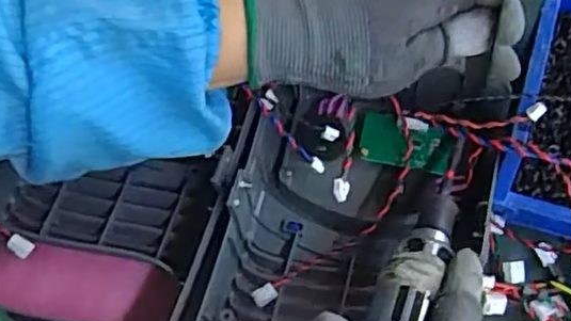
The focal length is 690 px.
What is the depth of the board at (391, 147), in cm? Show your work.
Edge pixels: (357, 133), (450, 154)
True size: about 6.3 cm
Size in pixels = sqrt((450 - 357)^2 + (154 - 133)^2) = 95 px
Depth = focal length * true size / size in pixels = 690 * 6.3 / 95 = 45.8 cm
